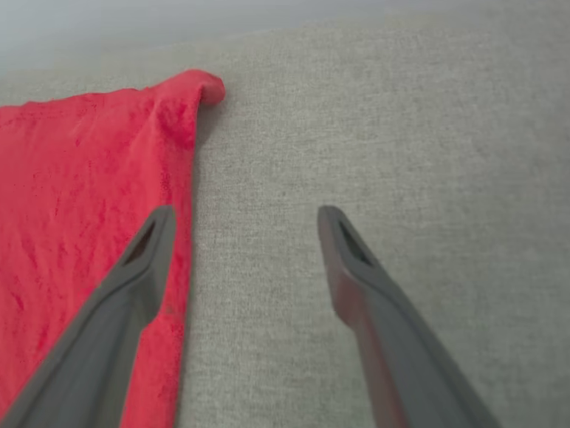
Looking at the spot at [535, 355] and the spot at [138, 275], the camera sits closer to the spot at [138, 275].
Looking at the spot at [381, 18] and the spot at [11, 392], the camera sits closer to the spot at [11, 392].
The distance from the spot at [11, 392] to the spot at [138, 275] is 165 mm.
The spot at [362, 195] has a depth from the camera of 183 mm.
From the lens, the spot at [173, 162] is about 192 mm away.
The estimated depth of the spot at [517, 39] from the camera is 210 mm.
